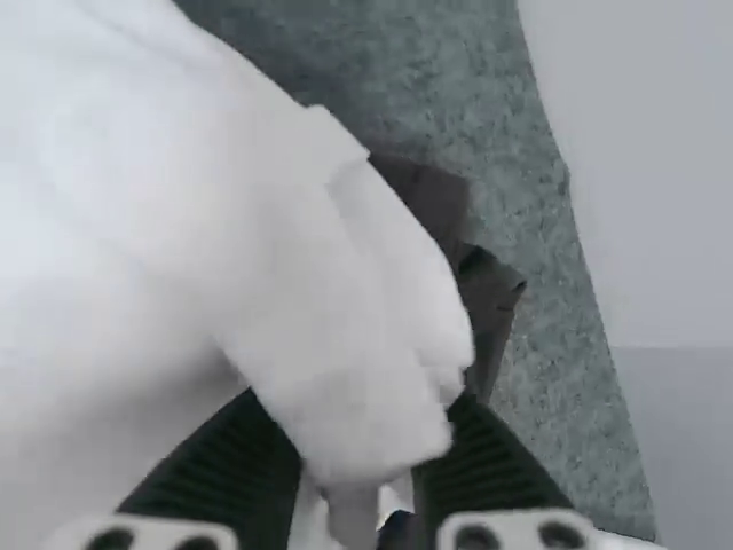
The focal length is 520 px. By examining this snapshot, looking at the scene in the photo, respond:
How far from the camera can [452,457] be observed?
0.093 meters

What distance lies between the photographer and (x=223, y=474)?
87 millimetres

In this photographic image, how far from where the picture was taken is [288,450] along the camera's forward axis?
0.102 meters

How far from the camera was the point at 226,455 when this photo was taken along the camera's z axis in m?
0.091

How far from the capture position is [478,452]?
9.4 centimetres

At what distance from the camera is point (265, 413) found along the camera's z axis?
107mm

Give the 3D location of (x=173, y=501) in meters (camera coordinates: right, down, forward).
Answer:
(-0.029, 0.035, 0.080)

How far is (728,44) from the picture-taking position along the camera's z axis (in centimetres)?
26.7

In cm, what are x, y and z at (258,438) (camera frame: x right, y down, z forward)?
(-1.9, 3.2, 9.9)

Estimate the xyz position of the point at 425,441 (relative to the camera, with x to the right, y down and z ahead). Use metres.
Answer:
(0.012, 0.032, 0.098)

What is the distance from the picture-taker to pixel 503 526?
0.072 m

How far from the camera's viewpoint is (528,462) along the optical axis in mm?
89
